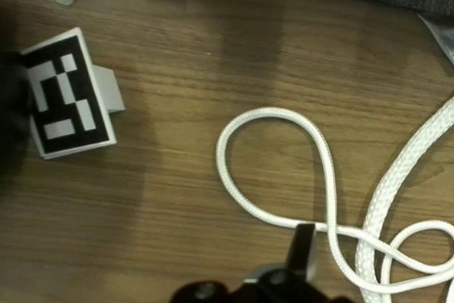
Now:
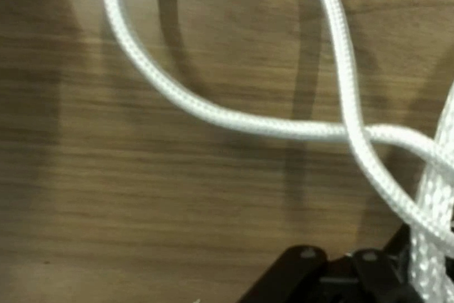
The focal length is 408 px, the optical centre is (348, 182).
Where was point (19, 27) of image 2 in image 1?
[124, 141]
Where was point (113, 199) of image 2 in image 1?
[170, 238]
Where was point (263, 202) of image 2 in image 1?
[258, 243]
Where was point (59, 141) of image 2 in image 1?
[141, 204]
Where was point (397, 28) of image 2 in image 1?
[338, 153]
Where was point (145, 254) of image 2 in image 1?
[186, 270]
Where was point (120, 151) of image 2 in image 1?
[177, 211]
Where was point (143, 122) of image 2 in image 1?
[192, 195]
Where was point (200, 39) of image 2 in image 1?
[228, 152]
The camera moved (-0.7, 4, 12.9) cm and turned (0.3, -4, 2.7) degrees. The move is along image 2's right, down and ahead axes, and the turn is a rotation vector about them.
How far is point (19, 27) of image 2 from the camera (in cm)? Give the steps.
Same point in image 1: (124, 141)
Lens distortion: small
Corrected for the turn = (124, 141) rotated by (-0.3, 4, -2.7) degrees = (158, 154)
Parallax in x = 158 - 19 = 139 px
Pixels from centre = 158 - 348 = -190 px
Depth = (focal length * move right - pixels from centre * move ahead) / parallax = (408 * (-0.7) - (-190) * 12.9) / 139 = (-285.6 - (-2451)) / 139 = 2165.4 / 139 = 15.6 cm
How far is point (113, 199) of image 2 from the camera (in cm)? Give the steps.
Same point in image 1: (170, 238)
Lens distortion: small
Corrected for the turn = (170, 238) rotated by (-0.3, 4, -2.7) degrees = (206, 246)
Parallax in x = 206 - 113 = 93 px
Pixels from centre = 206 - 348 = -142 px
Depth = (focal length * move right - pixels from centre * move ahead) / parallax = (408 * (-0.7) - (-142) * 12.9) / 93 = (-285.6 - (-1831.8)) / 93 = 1546.2 / 93 = 16.6 cm
